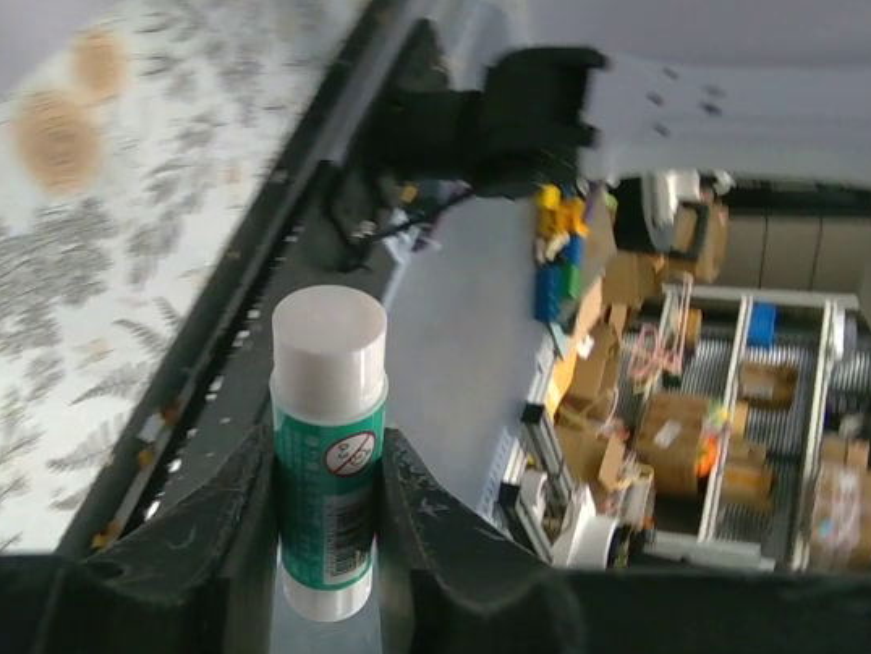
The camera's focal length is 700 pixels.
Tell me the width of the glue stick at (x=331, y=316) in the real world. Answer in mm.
18 millimeters
